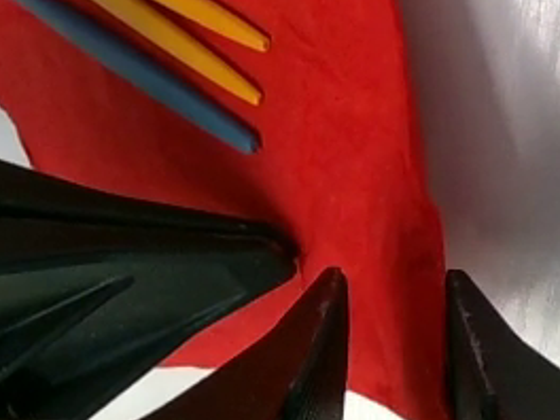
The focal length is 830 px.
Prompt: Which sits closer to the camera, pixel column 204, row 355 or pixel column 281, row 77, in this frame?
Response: pixel column 281, row 77

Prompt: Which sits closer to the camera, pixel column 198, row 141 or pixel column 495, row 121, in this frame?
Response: pixel column 495, row 121

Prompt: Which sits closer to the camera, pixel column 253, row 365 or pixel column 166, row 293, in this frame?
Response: pixel column 253, row 365

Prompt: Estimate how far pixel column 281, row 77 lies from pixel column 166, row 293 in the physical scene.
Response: 2.2 inches

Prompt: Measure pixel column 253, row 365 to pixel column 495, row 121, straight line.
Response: 2.5 inches

